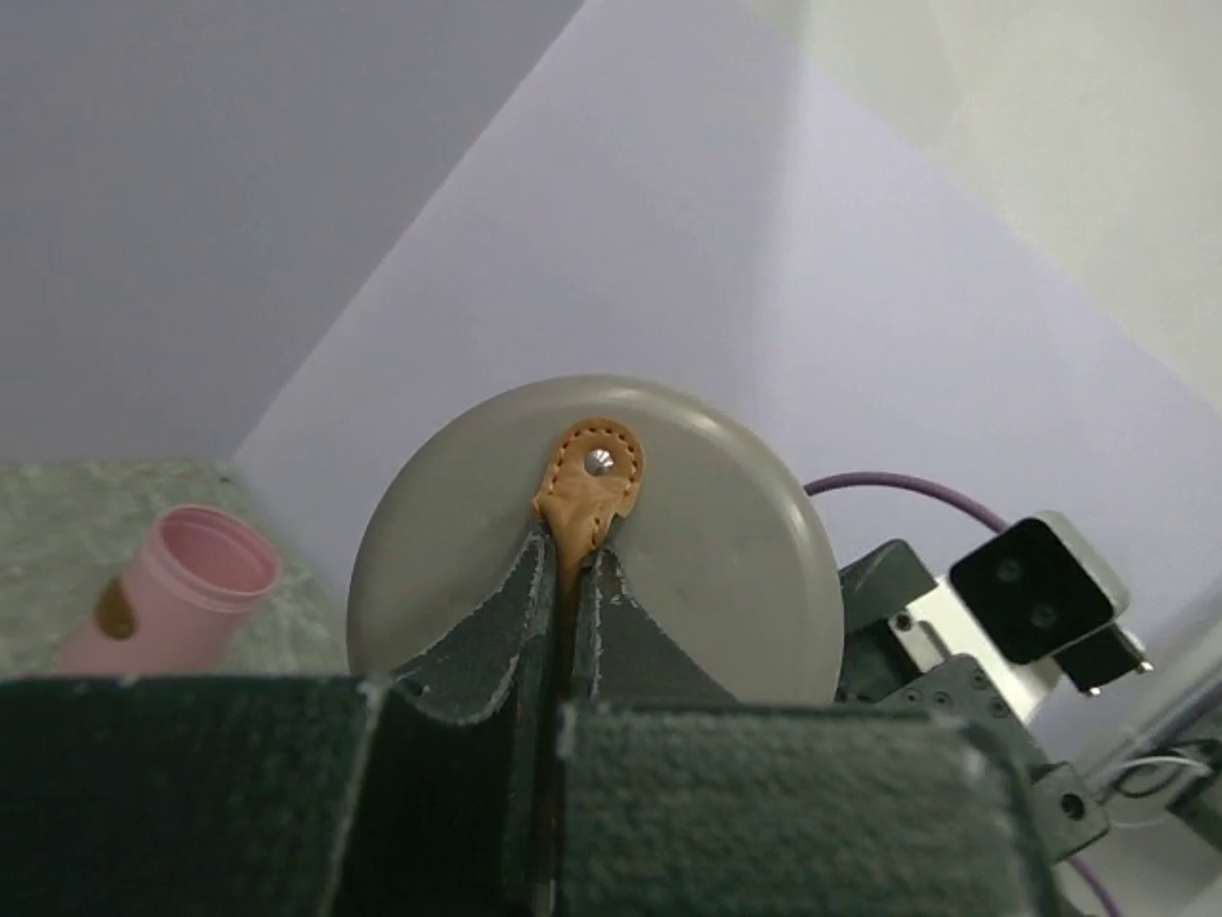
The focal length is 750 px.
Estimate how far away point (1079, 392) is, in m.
0.826
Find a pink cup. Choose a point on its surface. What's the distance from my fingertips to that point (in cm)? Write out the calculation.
Where the fingertips would meet: at (578, 552), depth ≈ 14.9 cm
Pink cup: at (218, 558), depth ≈ 65.2 cm
Ahead = object depth - fingertip depth = 65.2 - 14.9 = 50.3 cm
Right of the fingertips ≈ -33.7 cm
Down from the fingertips ≈ 6.6 cm
Distance = √(ahead² + right² + down²) = √(50.3² + (-33.7)² + 6.6²) = 60.9 cm
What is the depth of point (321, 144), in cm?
76.6
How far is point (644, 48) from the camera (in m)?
0.908
